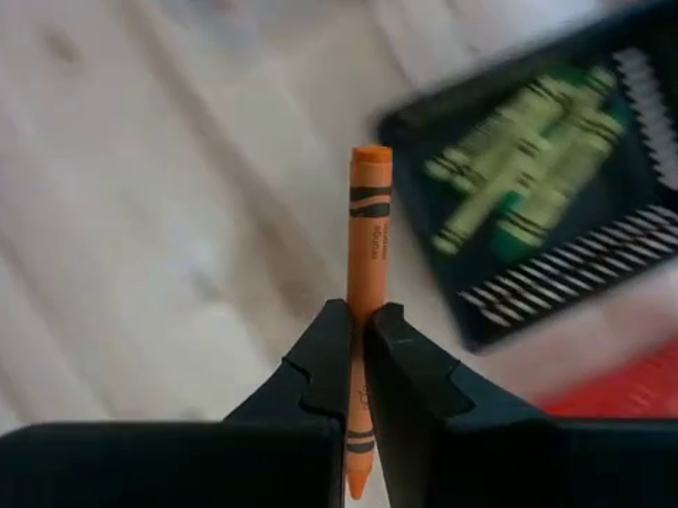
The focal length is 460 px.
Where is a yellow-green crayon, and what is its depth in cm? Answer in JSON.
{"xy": [524, 227], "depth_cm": 24.0}
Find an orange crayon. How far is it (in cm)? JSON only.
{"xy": [373, 160], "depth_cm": 9.3}
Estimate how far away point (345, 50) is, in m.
0.24
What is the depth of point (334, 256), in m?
0.25
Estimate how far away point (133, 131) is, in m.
0.24
